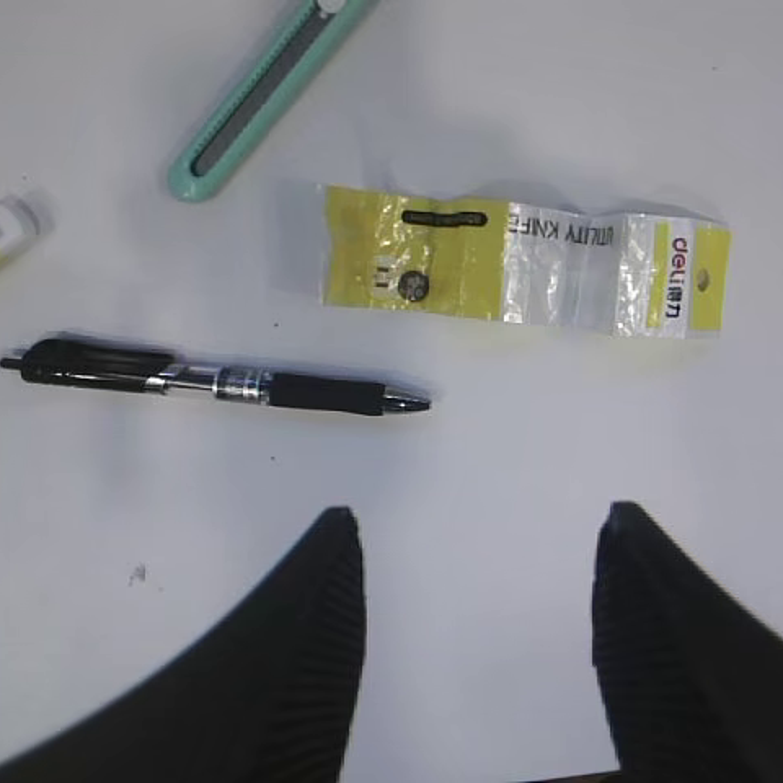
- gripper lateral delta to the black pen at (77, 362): left: 13.0 cm
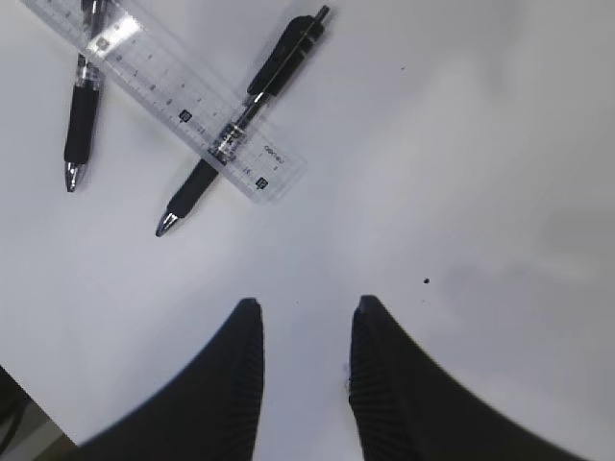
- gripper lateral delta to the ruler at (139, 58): left: 7.9 cm
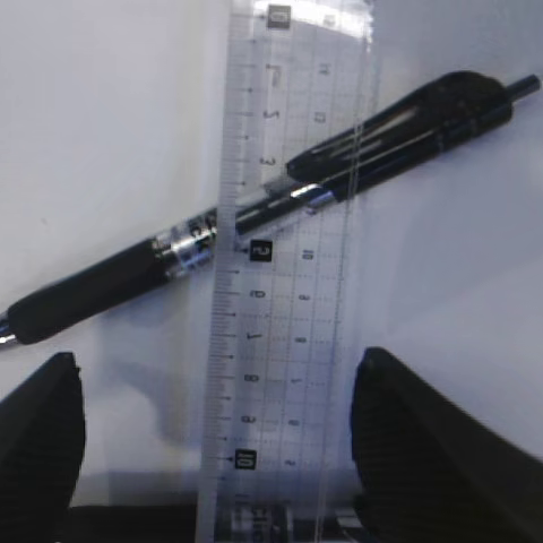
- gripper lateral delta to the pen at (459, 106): right: 5.5 cm
